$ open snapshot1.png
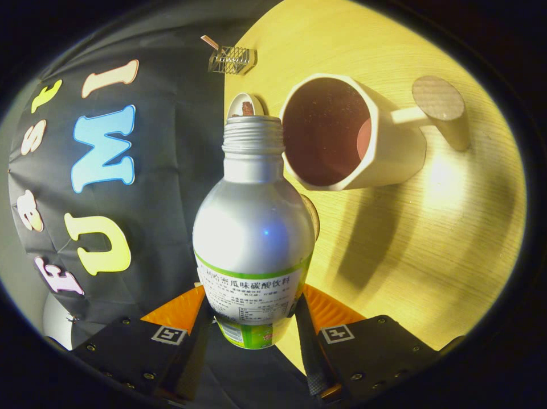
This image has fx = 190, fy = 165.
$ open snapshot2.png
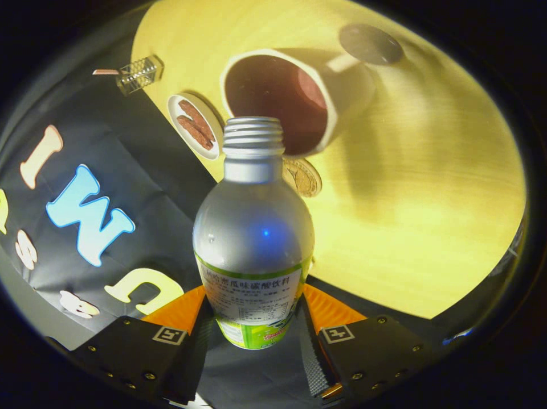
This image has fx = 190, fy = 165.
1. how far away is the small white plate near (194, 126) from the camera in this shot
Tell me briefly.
Depth: 15.2 inches.
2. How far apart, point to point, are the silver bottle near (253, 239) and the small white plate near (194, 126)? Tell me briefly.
The distance is about 17.0 inches.
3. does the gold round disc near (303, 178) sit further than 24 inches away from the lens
No.
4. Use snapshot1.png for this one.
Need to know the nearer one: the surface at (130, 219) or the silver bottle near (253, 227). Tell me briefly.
I'd say the silver bottle near (253, 227).
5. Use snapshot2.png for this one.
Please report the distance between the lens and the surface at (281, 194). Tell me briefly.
Its depth is about 3.3 inches.
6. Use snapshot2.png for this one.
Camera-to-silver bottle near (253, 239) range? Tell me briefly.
The silver bottle near (253, 239) sits about 2.9 inches away.
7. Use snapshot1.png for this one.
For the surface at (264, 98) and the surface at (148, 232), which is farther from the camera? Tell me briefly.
The surface at (148, 232), I'd say.
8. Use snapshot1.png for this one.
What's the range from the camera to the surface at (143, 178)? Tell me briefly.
Roughly 22.1 inches.
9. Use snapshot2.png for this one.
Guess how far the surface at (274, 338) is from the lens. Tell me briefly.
Maybe 4.5 inches.
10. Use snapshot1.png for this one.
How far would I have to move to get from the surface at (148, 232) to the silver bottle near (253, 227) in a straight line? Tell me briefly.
The distance is about 27.8 inches.
